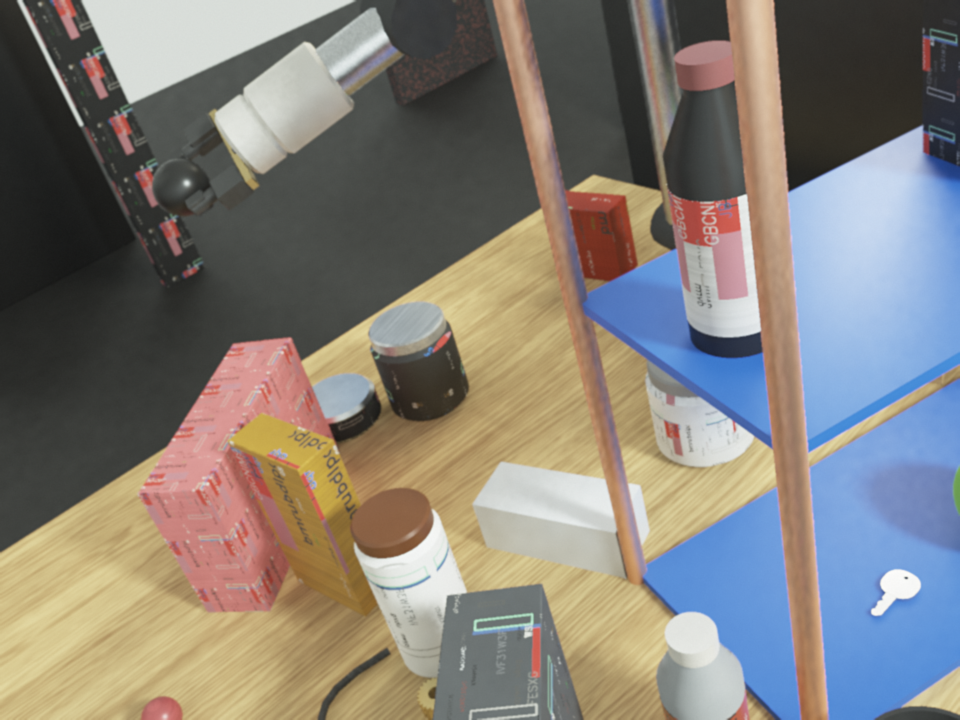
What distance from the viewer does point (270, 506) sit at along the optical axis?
821mm

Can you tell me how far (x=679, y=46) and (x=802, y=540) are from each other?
1.769 feet

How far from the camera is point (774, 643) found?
0.706m

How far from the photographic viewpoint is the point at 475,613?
0.606 m

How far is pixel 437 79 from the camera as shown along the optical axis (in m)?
3.806

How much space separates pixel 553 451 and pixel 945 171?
43.0 cm

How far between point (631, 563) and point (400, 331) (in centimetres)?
35.3

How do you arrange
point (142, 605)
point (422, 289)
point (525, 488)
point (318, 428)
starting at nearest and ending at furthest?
point (525, 488) → point (142, 605) → point (318, 428) → point (422, 289)

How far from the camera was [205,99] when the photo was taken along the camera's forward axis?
447.8 cm

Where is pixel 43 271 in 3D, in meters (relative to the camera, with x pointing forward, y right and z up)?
(3.154, -1.391, 0.282)

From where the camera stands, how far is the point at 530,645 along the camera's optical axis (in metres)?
0.576

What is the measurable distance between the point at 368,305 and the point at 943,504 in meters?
1.922

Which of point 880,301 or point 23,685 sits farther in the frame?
point 23,685

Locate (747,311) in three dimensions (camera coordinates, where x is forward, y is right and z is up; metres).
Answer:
(0.537, 0.145, 0.026)

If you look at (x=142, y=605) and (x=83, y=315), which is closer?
(x=142, y=605)

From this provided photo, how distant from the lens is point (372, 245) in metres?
2.842

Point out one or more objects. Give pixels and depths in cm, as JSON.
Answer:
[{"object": "jar", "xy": [418, 361], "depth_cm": 98.7}, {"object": "ball", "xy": [178, 185], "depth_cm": 72.5}]

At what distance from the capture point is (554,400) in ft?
3.319
